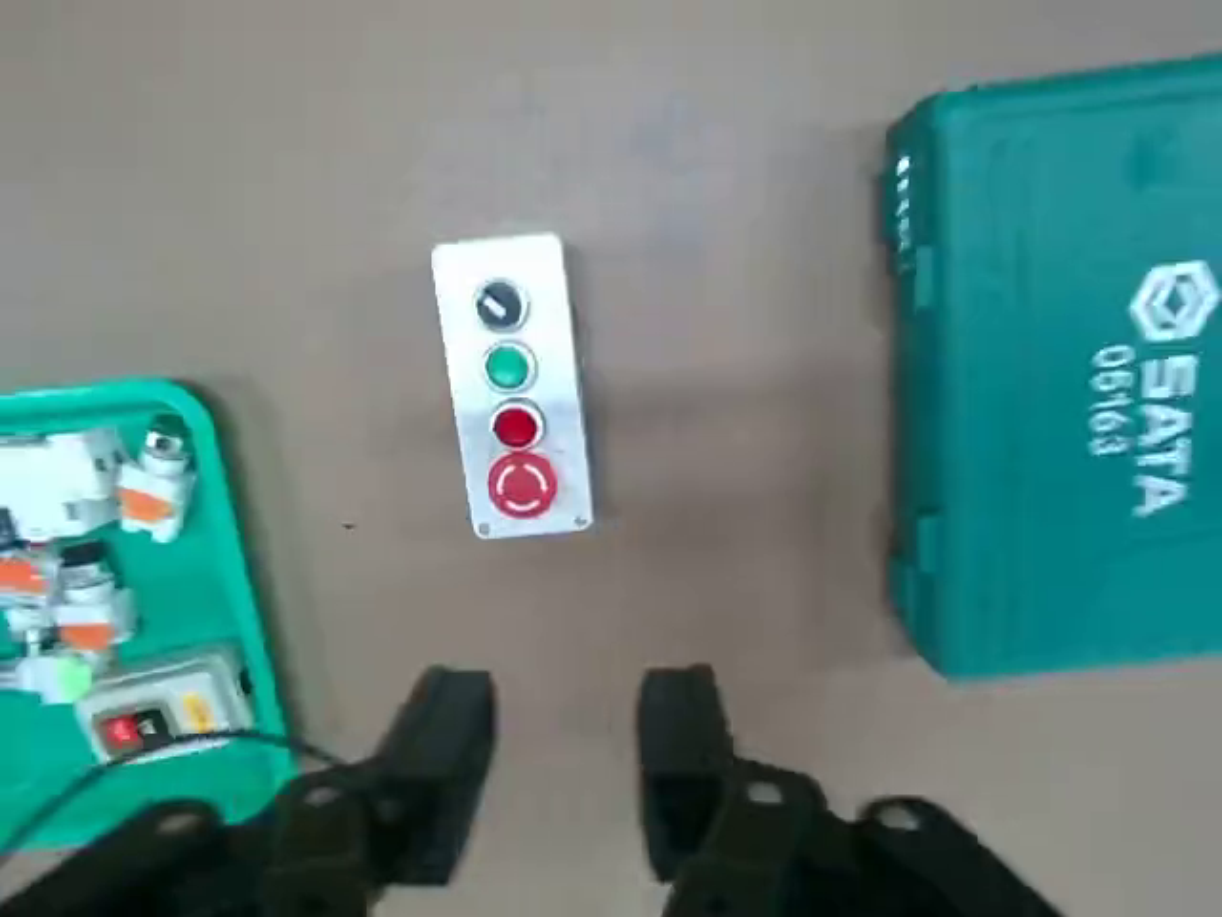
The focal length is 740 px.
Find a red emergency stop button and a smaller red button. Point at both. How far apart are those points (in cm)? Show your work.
Red emergency stop button: pixel (524, 476), depth ≈ 41.2 cm
Smaller red button: pixel (520, 421), depth ≈ 41.3 cm
Difference in the image plane ≈ 3.1 cm
Depth difference = 41.3 - 41.2 = 0.1 cm
Total distance = √(difference in the image plane² + depth difference²) = √(3.1² + 0.1²) = 3.1 cm
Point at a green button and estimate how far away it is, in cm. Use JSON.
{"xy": [506, 363], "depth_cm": 40.6}
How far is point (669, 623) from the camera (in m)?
0.527
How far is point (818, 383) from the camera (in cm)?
48.2
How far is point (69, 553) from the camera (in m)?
0.495
